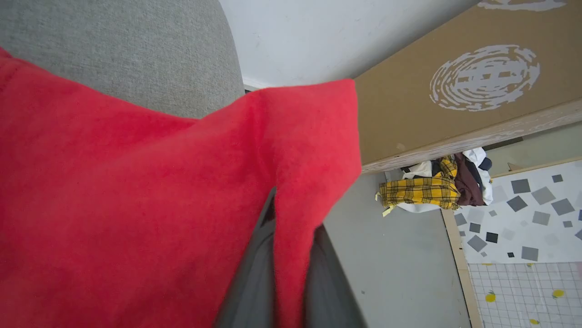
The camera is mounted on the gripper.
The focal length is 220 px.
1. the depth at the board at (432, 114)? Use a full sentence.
The distance between the lens and the board at (432, 114) is 54.9 cm.
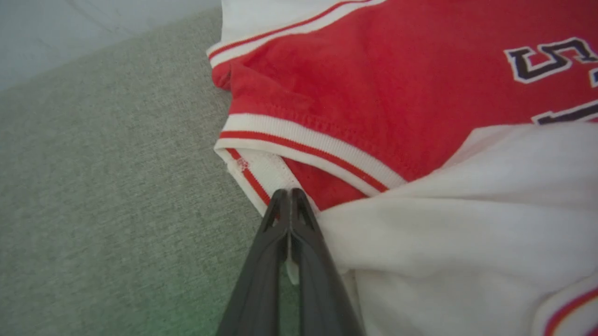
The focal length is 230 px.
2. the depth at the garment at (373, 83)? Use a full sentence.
The distance between the lens and the garment at (373, 83) is 11.2 cm.
